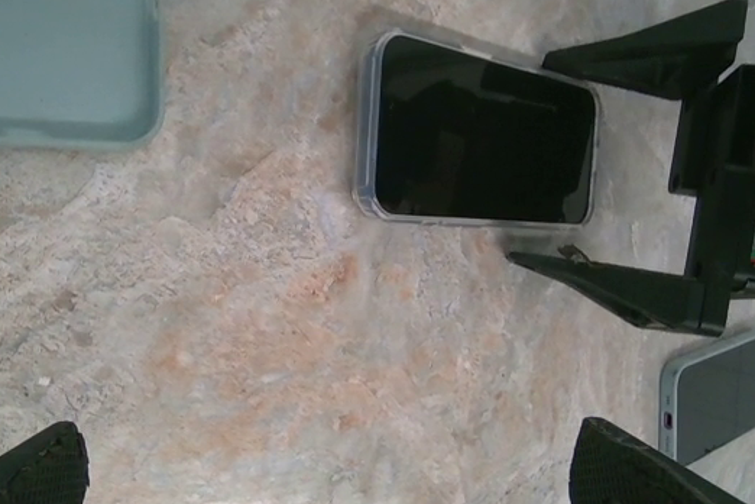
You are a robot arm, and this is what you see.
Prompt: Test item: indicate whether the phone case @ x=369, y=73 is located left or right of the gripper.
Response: right

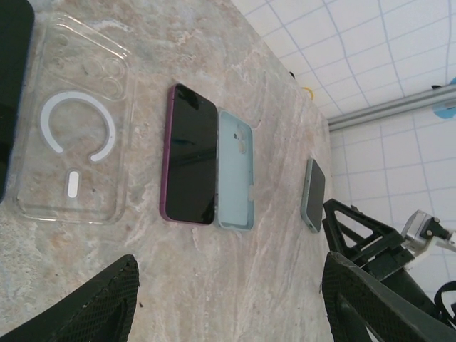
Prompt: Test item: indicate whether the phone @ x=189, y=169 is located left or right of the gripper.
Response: left

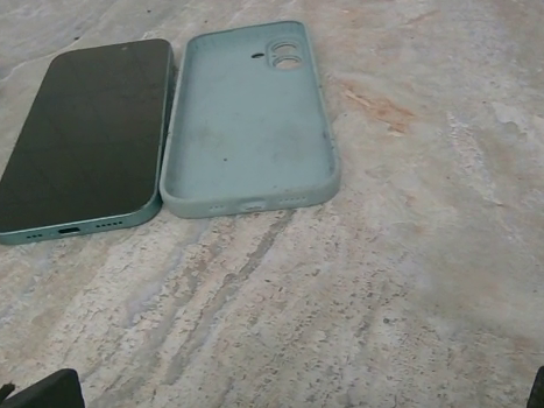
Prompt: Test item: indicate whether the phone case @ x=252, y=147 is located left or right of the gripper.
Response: left

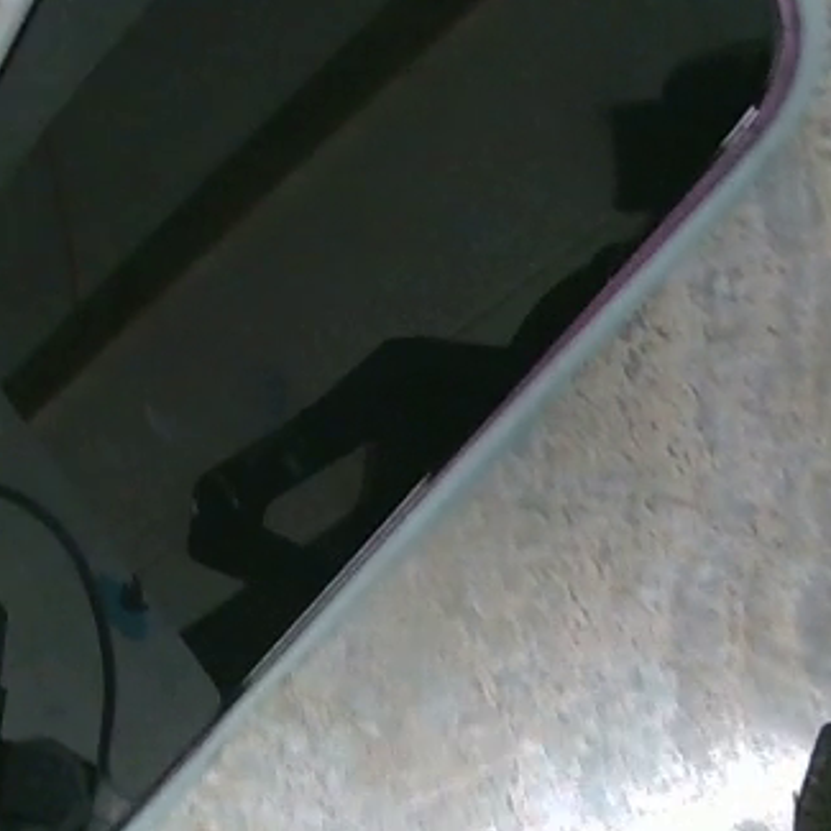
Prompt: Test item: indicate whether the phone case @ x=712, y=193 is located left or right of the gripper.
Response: right

